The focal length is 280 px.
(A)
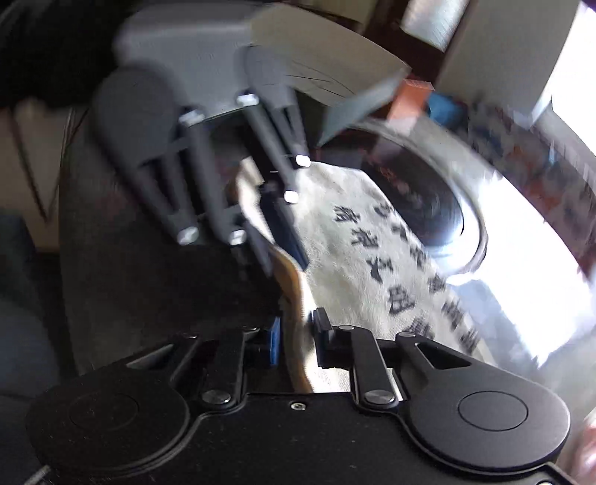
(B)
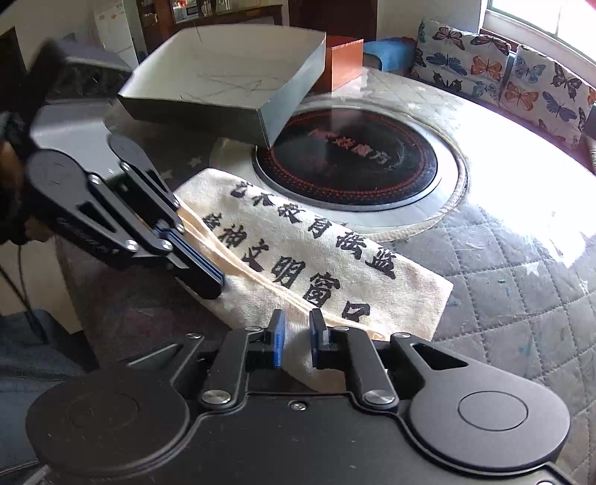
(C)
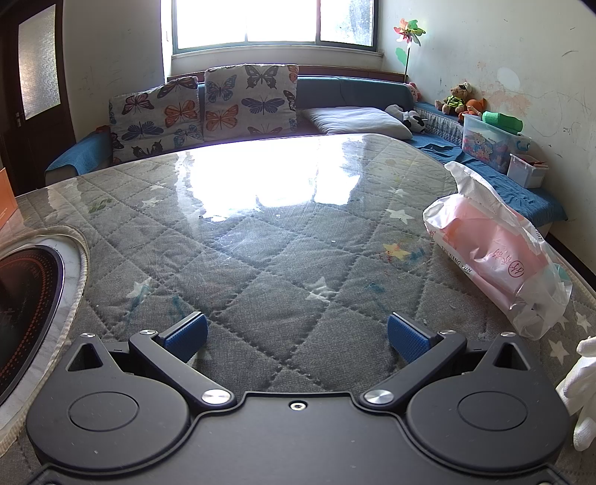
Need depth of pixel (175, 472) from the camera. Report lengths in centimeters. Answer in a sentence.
It's about 3.1cm away.
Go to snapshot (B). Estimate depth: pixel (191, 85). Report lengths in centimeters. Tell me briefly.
Looks like 36.7cm.
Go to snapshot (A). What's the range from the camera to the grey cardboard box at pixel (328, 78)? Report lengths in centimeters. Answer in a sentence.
Its depth is about 35.3cm.
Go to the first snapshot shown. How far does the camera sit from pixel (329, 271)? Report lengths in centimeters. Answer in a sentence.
The depth is 18.8cm.
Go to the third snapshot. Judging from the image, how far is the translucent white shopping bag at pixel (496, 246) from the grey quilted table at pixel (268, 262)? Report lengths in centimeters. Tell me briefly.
About 16.5cm, straight-line.
